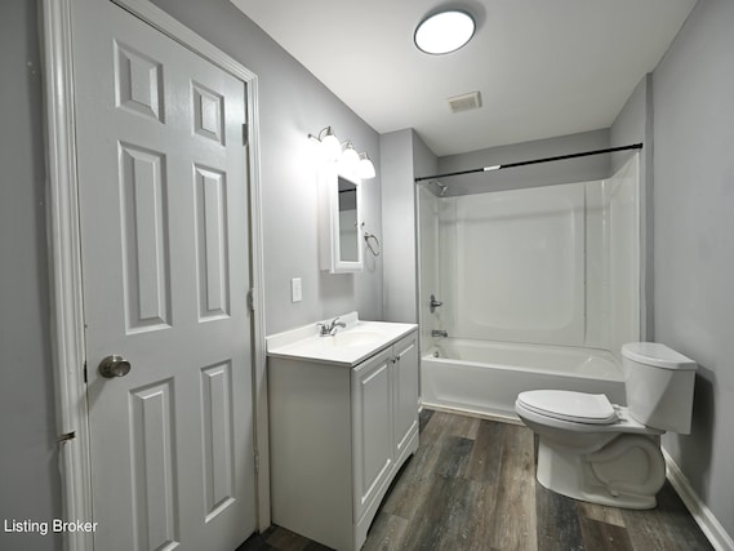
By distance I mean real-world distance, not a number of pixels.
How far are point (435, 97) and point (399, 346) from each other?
5.60 feet

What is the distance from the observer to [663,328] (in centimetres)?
187

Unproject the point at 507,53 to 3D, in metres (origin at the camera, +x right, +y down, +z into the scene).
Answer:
(0.78, -1.23, 1.73)

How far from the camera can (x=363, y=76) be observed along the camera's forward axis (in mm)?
1910

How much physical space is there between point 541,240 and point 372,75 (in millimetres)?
2175

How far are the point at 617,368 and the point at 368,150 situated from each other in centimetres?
266

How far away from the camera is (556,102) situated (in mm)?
2293

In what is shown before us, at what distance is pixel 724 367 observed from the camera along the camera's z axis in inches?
51.9

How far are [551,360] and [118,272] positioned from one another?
3.27 m

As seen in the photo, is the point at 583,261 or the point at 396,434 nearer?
the point at 396,434

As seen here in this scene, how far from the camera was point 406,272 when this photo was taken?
266 cm

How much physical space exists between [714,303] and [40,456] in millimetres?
2466

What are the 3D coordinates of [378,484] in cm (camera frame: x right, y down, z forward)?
(6, 104, 154)

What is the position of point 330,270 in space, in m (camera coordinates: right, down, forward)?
(-0.22, -0.03, 1.89)

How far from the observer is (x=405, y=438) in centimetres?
190

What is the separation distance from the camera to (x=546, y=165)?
3.03m

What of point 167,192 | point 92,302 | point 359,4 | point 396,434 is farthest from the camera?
point 396,434

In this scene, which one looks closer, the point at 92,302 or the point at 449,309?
the point at 92,302

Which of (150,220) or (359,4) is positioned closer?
(150,220)

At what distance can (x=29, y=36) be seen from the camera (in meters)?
0.80

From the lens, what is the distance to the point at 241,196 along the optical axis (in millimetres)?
1388

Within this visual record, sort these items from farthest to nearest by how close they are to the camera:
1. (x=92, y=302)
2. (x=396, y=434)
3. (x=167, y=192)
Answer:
(x=396, y=434) > (x=167, y=192) > (x=92, y=302)

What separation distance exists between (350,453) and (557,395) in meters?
1.30
